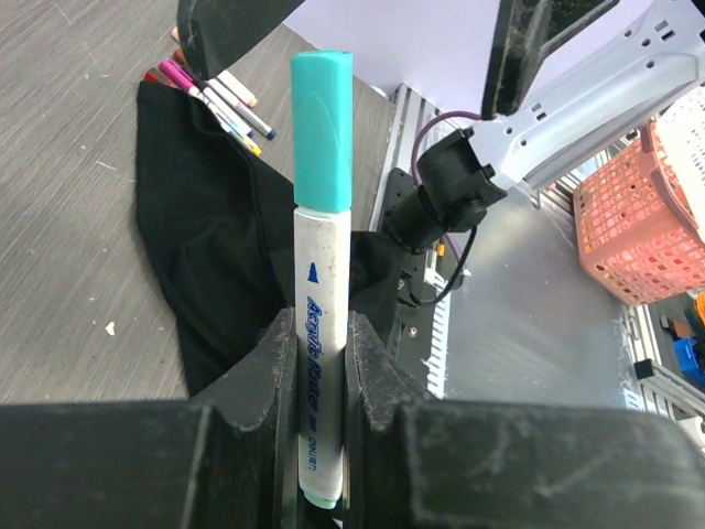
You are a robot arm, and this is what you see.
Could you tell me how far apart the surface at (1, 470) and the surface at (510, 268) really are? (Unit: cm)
Roughly 71 centimetres in a straight line.
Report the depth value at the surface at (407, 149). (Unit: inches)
Around 27 inches.
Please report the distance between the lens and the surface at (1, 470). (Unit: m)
Maybe 0.03 metres.
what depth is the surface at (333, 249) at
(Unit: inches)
It's about 4 inches away.
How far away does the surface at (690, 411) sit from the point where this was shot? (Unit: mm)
It's about 776 millimetres away.
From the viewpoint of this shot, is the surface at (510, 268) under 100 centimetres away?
yes
